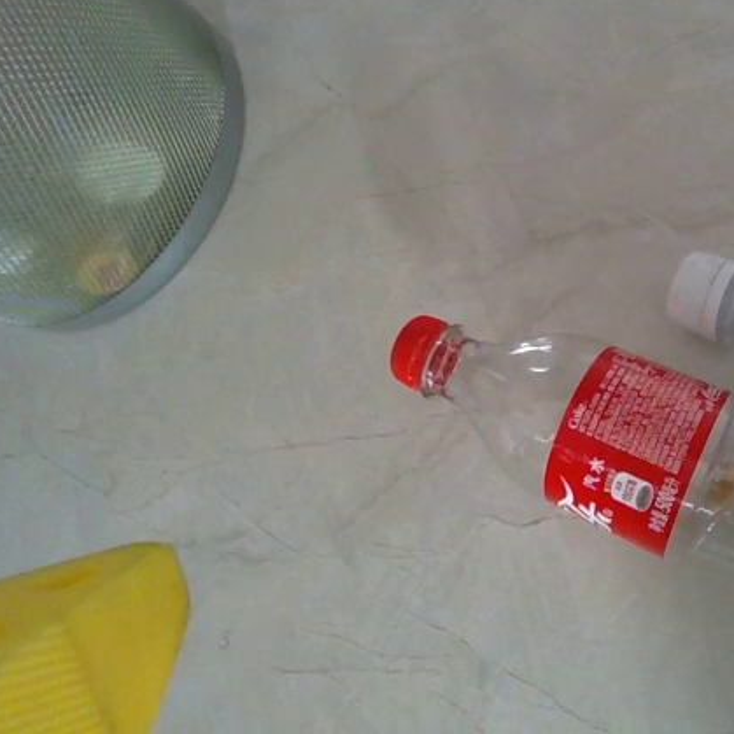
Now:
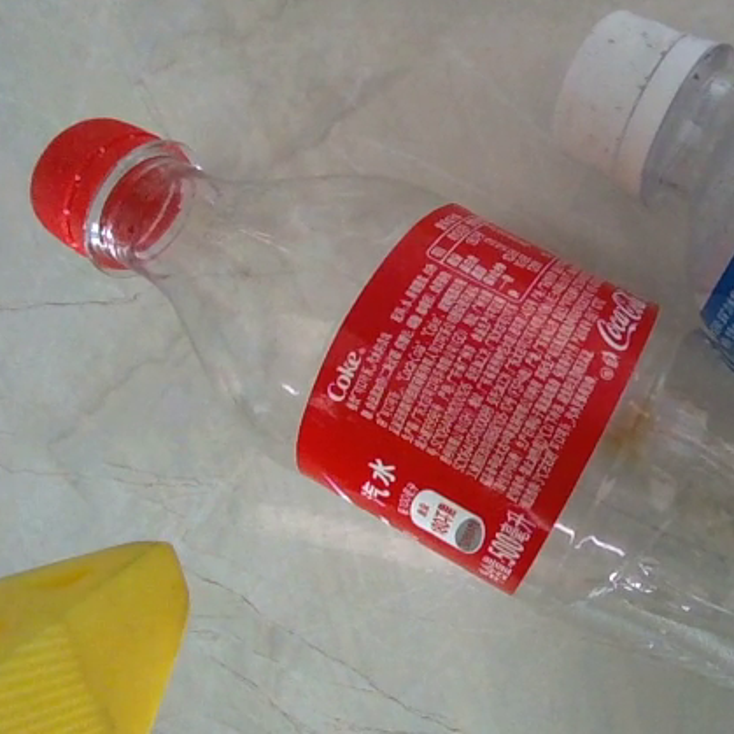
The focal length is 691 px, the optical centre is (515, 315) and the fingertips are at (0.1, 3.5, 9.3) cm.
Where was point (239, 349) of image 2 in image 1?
[508, 422]
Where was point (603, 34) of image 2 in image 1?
[689, 260]
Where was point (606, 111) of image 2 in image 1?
[694, 294]
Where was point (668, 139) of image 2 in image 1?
[727, 309]
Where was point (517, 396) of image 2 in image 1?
[665, 419]
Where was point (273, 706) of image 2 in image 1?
[478, 729]
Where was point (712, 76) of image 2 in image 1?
out of view
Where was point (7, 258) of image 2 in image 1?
[324, 412]
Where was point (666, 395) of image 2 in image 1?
out of view
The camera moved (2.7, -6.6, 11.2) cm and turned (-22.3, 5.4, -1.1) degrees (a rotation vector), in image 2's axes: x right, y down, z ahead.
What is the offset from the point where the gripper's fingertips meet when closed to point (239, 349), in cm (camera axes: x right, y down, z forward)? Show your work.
In image 1: (508, 422)
Lens distortion: small
Without the rotation = (508, 422) rotated by (22.3, -5.4, 1.1) degrees = (442, 148)
Shift in x = 442 - 239 = 203 px
Pixels from centre = 442 - 515 = -73 px
Depth = (focal length * move right - pixels from centre * move ahead) / shift = (691 * 2.7 - (-73) * 11.2) / 203 = (1865.7 - (-817.6)) / 203 = 2683.3 / 203 = 13.2 cm
Right of the camera = (x - centre x) * depth / focal length = (239 - 515) * 13.2 / 691 = -5.3 cm
Down from the camera = (y - centre y) * depth / focal length = (349 - 315) * 13.2 / 691 = 0.6 cm
From the fingertips = (right, down, depth) - fingertips = (-5.3, 0.6, 13.2) - (0.1, 3.5, 9.3) = (-5.4, -2.9, 3.9) cm
Between the fingers? no
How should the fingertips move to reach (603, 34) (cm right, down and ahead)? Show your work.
In image 1: (689, 260)
Lens distortion: small
Without the rotation = (689, 260) rotated by (22.3, -5.4, 1.1) degrees = (640, -27)
Shift in y = -27 - 34 = -61 px
Pixels from centre = -27 - 315 = -342 px
Depth = (focal length * move down - pixels from centre * move ahead) / shift = (691 * (-6.6) - (-342) * 11.2) / (-61) = (-4560.6 - (-3830.4)) / (-61) = -730.2 / (-61) = 12.0 cm
Right of the camera = (x - centre x) * depth / focal length = (603 - 515) * 12.0 / 691 = 1.5 cm
Down from the camera = (y - centre y) * depth / focal length = (34 - 315) * 12.0 / 691 = -4.9 cm
From the fingertips = (right, down, depth) - fingertips = (1.5, -4.9, 12.0) - (0.1, 3.5, 9.3) = (1.4, -8.4, 2.7) cm
Between the fingers? no
